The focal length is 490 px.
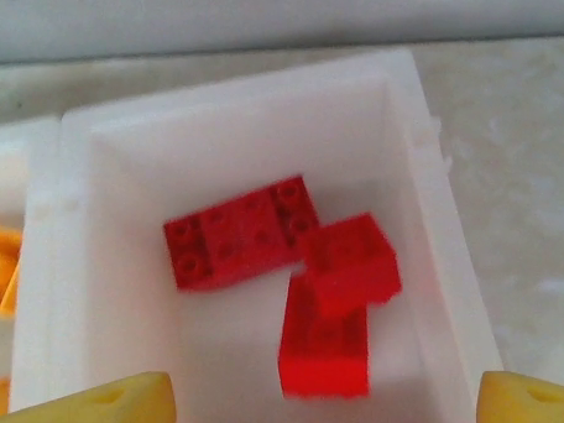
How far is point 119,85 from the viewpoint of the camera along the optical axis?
0.275 meters

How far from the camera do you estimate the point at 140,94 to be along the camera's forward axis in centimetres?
27.1

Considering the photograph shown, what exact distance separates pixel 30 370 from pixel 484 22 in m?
0.254

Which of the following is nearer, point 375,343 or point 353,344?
point 353,344

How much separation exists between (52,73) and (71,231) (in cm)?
17.2

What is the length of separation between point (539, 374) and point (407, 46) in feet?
0.565

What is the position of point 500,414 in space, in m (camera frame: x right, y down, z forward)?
(0.038, 0.035, 0.080)

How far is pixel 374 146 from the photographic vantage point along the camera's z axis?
0.188 meters

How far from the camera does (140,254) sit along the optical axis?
18.3cm

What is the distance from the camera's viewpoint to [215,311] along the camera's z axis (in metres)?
0.215

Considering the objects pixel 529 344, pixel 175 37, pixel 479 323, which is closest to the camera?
pixel 479 323

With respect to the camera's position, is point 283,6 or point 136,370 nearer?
point 136,370

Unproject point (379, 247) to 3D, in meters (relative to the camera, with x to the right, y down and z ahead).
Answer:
(0.036, 0.013, 0.177)

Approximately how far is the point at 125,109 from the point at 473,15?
0.185 metres

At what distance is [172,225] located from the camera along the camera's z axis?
20.9 cm

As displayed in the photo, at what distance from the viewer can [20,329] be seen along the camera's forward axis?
14.5 cm

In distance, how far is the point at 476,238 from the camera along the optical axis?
0.687 feet

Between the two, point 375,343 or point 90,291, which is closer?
point 90,291

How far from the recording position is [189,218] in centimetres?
21.0

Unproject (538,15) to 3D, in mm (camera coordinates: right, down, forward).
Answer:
(134, -103, 242)

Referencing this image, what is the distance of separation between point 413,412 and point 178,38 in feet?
0.745

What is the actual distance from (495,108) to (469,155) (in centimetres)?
3.0

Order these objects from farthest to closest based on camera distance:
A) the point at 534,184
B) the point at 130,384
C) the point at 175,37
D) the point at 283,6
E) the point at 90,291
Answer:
1. the point at 175,37
2. the point at 283,6
3. the point at 534,184
4. the point at 90,291
5. the point at 130,384
